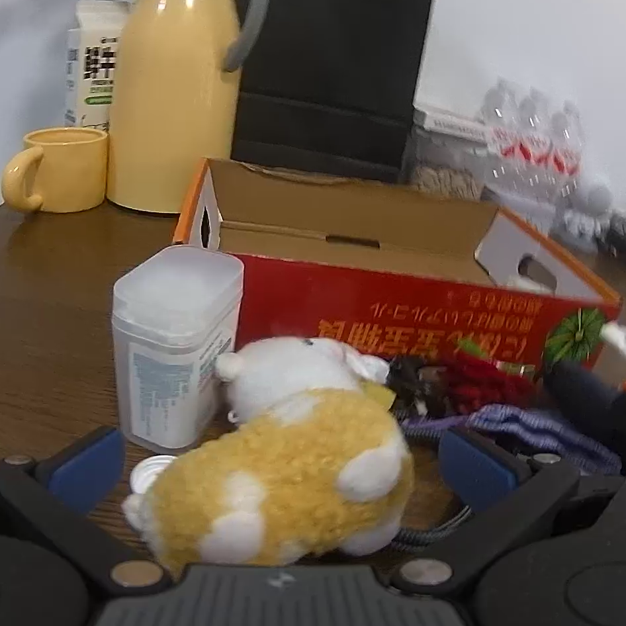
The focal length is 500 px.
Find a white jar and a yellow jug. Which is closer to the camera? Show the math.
White jar: pixel (173, 348), depth ≈ 19.4 cm
Yellow jug: pixel (180, 90), depth ≈ 44.9 cm
Comparison: 19.4 < 44.9
Closer: white jar
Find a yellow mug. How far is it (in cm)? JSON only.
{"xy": [67, 171], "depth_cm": 46.0}
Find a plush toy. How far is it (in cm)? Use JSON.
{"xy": [286, 461], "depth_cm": 15.8}
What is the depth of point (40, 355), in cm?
27.6
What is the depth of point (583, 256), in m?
0.67
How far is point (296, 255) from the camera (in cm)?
46.7
